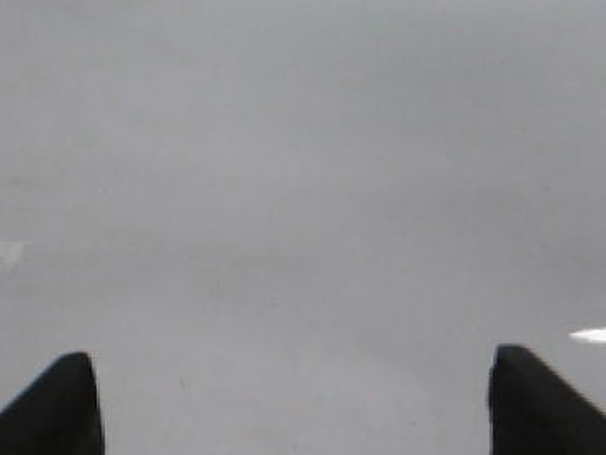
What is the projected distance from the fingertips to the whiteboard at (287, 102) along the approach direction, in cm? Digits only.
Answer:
17.3
